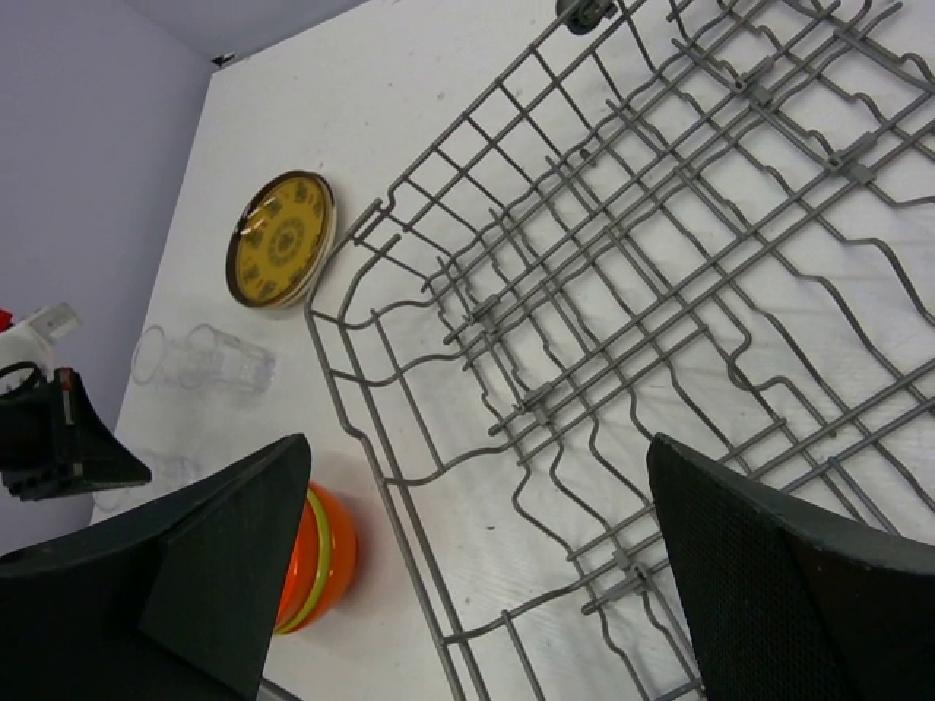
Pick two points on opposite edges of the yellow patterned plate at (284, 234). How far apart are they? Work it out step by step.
True span ≈ 15.0 cm
Edges: (245, 305), (316, 175)
Span in pixels = √((316 - 245)² + (305 - 175)²) = 148 px
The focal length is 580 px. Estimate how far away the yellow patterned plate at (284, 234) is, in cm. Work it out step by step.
Depth = focal length × true span / span in pixels = 580 × 15.0 / 148 = 58.8 cm
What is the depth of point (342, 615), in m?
0.451
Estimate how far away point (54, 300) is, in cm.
71.7
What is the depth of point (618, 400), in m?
0.365
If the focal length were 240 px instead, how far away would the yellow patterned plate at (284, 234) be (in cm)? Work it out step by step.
Depth = focal length × true span / span in pixels = 240 × 15.0 / 148 = 24.3 cm
